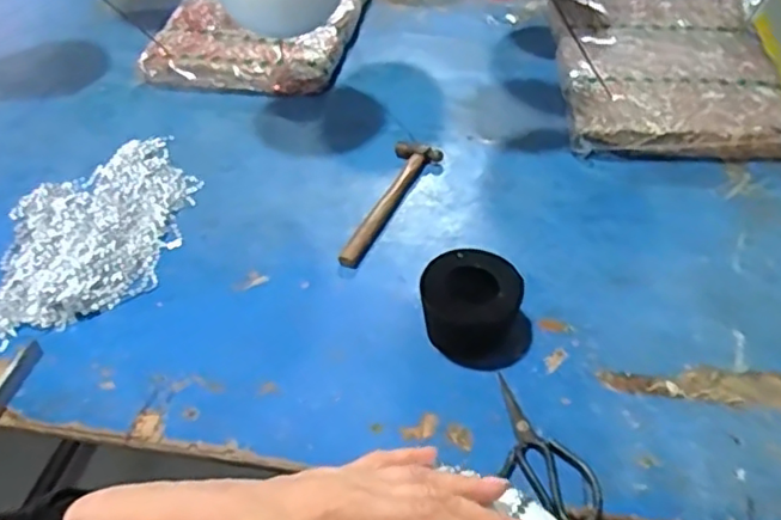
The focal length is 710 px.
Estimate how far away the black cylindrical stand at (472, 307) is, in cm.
84.5
